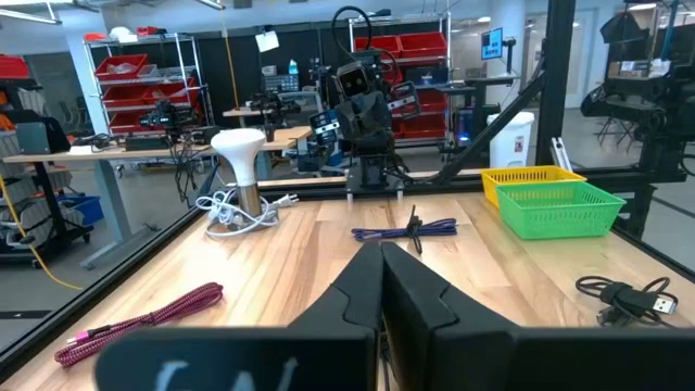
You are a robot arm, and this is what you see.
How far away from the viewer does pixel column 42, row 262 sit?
About 245 cm
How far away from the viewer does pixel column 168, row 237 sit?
About 62 cm
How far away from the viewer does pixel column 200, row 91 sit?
About 460 cm
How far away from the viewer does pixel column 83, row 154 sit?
About 209 cm
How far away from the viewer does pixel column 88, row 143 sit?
About 228 cm
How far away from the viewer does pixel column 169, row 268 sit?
About 52 cm
